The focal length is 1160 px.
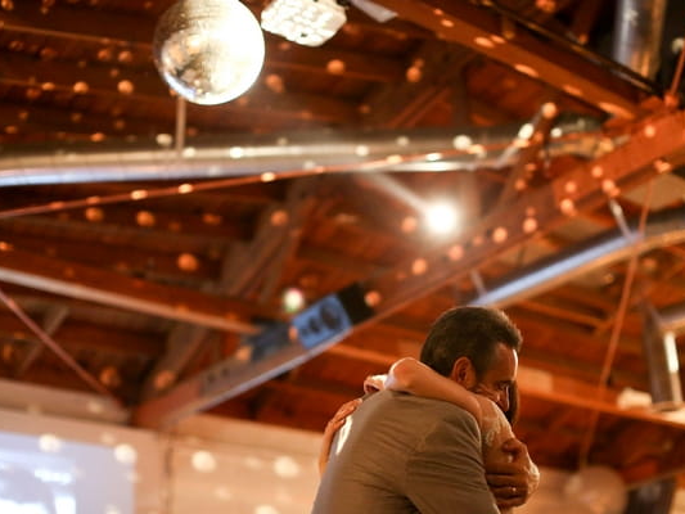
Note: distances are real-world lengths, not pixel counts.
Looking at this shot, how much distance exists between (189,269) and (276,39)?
1882mm

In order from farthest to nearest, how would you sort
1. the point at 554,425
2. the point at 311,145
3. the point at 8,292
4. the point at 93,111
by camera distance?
the point at 554,425, the point at 8,292, the point at 93,111, the point at 311,145

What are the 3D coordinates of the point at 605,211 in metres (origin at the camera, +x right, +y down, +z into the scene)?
(1.38, -0.24, 6.06)

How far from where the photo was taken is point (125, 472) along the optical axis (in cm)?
635

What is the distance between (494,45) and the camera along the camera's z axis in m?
3.73

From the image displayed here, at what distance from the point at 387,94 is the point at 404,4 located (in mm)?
2108

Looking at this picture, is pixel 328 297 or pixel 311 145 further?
pixel 328 297

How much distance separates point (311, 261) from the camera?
6.34 metres

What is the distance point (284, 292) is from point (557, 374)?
1933 millimetres

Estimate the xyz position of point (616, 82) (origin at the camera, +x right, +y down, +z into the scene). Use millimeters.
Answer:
(958, -609, 4046)

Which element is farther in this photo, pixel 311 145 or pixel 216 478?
pixel 216 478

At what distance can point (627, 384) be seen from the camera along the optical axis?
25.8ft

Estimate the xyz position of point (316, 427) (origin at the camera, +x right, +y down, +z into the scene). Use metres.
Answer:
(-0.17, 1.10, 7.49)

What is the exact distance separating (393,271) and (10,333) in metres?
2.26

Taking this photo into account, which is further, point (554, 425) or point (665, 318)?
point (554, 425)

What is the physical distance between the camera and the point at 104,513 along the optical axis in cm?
617

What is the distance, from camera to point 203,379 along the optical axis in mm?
6140

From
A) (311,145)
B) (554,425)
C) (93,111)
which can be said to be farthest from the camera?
(554,425)

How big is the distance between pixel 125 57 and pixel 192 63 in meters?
2.36

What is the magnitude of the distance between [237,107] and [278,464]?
2.62 m

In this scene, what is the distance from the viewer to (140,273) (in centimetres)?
618

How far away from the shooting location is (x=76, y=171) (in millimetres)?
4197

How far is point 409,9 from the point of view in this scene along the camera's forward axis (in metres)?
3.46
